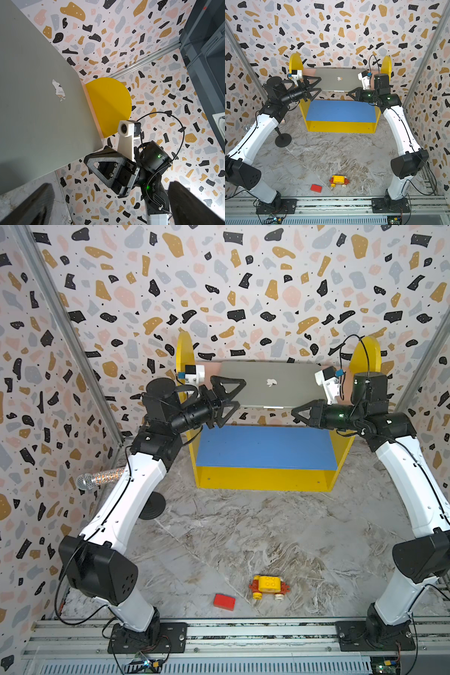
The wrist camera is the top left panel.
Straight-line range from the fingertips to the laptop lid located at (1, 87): 4.6 inches.
